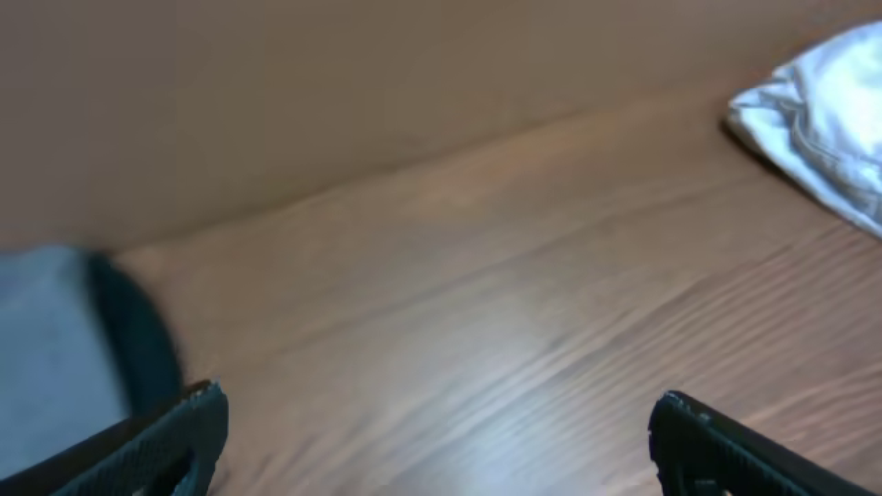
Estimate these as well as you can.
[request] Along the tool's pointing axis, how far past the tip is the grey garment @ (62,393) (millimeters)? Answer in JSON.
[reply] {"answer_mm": 195}
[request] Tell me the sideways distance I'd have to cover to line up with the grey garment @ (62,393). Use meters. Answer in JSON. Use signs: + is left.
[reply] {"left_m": 0.303}
